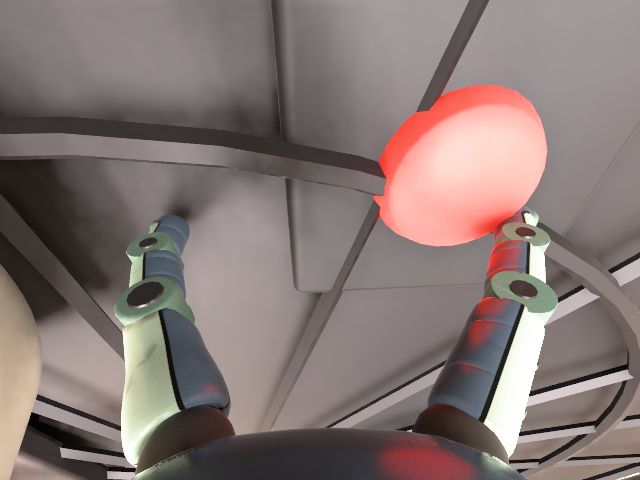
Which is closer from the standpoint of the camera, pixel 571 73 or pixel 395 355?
pixel 571 73

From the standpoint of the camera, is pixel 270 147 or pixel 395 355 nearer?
pixel 270 147

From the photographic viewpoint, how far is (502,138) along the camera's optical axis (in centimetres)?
6.4

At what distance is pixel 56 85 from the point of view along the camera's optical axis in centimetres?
7.2

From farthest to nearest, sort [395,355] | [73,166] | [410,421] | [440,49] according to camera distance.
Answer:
[410,421] → [395,355] → [73,166] → [440,49]

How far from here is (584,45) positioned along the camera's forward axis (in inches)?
2.44

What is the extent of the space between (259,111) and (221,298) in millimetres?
85

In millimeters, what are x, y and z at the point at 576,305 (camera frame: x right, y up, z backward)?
(115, -29, -122)

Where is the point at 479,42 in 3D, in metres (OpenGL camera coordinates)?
(0.035, 0.044, -0.060)

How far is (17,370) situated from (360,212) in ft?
0.349

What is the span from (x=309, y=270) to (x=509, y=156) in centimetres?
6.8

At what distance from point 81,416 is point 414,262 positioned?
0.214m

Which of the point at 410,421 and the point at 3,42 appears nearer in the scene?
the point at 3,42

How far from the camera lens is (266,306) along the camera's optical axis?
5.20 inches

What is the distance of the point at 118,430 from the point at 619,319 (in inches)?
11.57

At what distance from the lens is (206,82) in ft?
0.242

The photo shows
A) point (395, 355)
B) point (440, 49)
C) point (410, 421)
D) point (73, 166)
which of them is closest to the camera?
point (440, 49)

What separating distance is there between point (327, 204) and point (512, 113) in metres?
0.050

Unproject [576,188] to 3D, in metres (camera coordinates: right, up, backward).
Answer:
(0.080, 0.016, -0.086)

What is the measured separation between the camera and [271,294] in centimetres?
12.7

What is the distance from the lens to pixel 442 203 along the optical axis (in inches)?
2.89

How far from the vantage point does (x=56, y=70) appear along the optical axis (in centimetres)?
7.0

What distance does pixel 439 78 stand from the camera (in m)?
0.063
